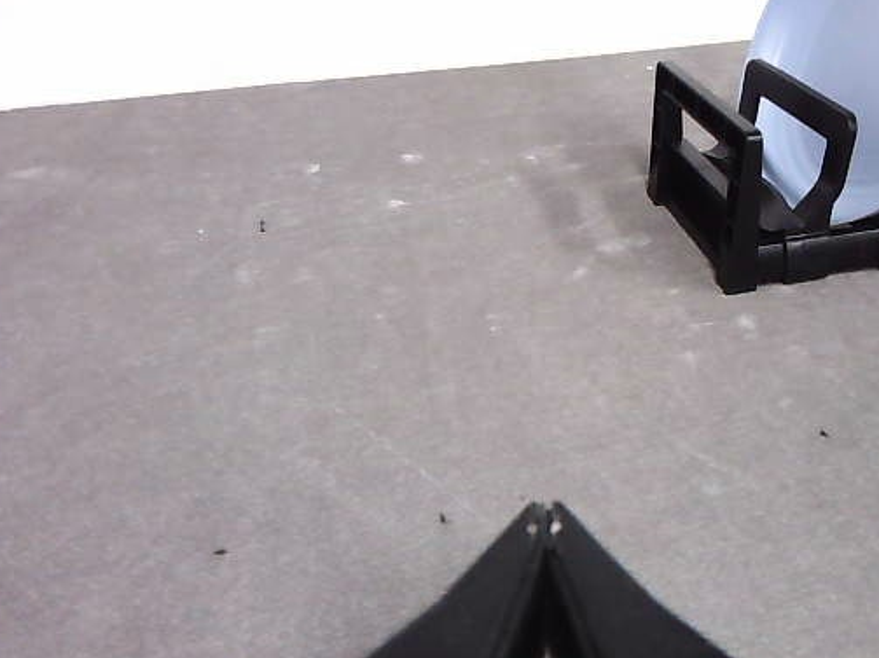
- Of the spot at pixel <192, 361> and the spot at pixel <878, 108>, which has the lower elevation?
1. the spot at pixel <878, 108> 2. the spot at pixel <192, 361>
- 2
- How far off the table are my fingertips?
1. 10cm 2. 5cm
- 1
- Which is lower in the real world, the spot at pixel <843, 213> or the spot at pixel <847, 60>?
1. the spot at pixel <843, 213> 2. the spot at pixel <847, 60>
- 1
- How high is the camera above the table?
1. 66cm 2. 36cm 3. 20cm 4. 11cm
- 3
